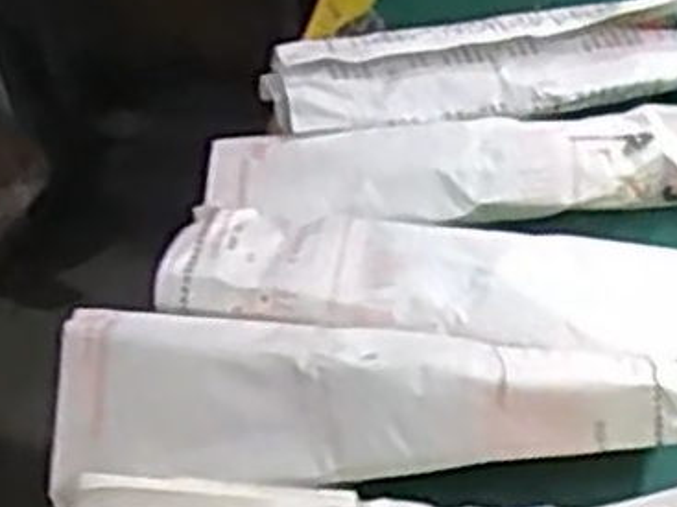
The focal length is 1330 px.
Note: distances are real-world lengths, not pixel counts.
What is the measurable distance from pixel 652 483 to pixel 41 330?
1199mm

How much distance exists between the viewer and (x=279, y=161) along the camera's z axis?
29.11 inches

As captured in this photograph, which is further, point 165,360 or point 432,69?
point 432,69

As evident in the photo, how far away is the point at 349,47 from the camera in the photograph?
763 mm

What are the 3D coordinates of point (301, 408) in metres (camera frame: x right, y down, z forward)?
(-0.016, 0.069, 0.600)

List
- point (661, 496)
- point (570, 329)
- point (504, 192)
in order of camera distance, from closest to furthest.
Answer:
point (661, 496) → point (570, 329) → point (504, 192)

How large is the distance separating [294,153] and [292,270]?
0.11m

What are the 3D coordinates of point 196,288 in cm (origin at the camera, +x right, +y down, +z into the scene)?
(-6.8, 1.7, 65.0)

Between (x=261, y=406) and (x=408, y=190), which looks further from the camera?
(x=408, y=190)

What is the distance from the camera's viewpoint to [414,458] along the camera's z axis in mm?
589

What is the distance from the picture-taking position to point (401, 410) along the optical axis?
0.58 metres

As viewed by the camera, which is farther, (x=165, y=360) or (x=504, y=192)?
(x=504, y=192)

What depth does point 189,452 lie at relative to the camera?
24.39 inches

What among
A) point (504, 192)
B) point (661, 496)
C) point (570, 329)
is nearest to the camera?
point (661, 496)

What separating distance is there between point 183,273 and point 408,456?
147 millimetres

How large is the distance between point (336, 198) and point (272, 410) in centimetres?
14.6

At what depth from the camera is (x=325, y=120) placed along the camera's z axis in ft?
2.47

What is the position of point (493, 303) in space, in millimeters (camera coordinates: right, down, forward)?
(75, 24, 644)

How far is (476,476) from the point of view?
590 mm

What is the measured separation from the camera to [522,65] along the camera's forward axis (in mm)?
772

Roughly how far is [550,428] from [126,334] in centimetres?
20.1

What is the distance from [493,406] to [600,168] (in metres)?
0.19

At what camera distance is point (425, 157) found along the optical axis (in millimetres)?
730
